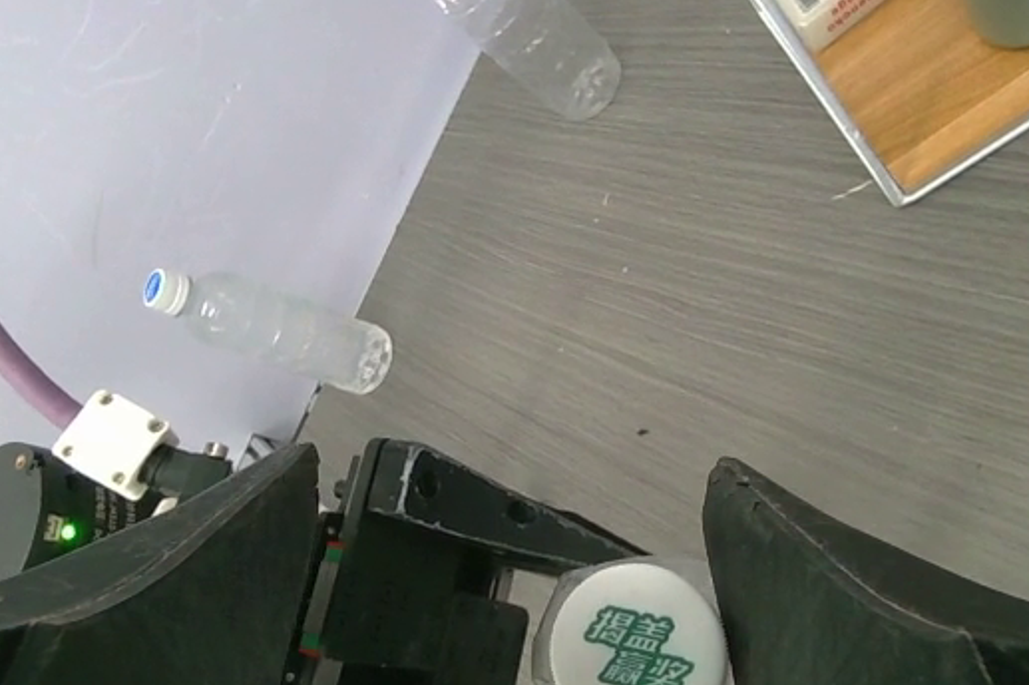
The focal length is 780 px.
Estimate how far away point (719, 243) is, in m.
0.50
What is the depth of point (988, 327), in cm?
38.4
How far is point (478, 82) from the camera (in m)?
0.74
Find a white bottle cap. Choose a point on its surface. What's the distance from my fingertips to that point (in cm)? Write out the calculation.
Where the fingertips would meet: pixel (505, 472), depth ~ 14.9 cm
White bottle cap: pixel (639, 662), depth ~ 12.9 cm
Forward = object depth - fingertip depth = 12.9 - 14.9 = -2.0 cm
Right of the fingertips ~ 2.3 cm
Down from the fingertips ~ 2.9 cm
Total distance = sqrt(forward**2 + right**2 + down**2) = sqrt((-2.0)**2 + 2.3**2 + 2.9**2) = 4.2 cm
